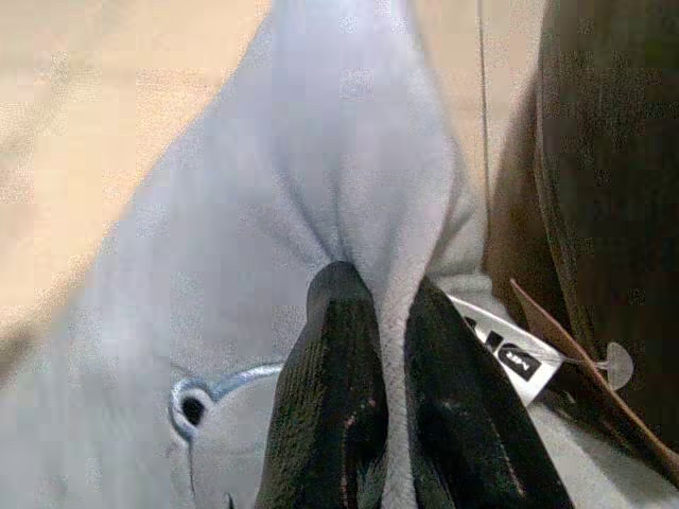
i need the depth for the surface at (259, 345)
The distance between the lens and the surface at (259, 345) is 11.3 centimeters.
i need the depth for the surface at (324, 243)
The distance between the lens and the surface at (324, 243) is 10.7 centimeters.
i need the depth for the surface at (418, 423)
The distance between the lens and the surface at (418, 423) is 6.2 centimeters.
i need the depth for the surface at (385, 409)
The distance between the lens and the surface at (385, 409) is 6.4 centimeters.
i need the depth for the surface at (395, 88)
The distance between the lens and the surface at (395, 88) is 10.3 centimeters.
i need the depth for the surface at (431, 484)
The distance between the lens and the surface at (431, 484) is 6.0 centimeters.
